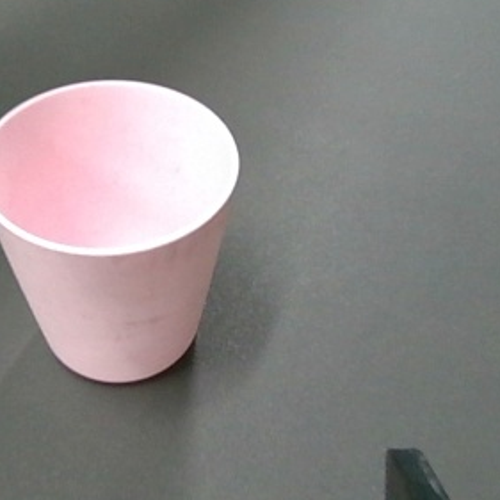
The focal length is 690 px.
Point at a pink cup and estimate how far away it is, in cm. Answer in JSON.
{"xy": [105, 177], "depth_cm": 24.1}
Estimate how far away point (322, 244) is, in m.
0.30
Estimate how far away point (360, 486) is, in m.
0.22
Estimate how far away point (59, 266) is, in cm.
18.1
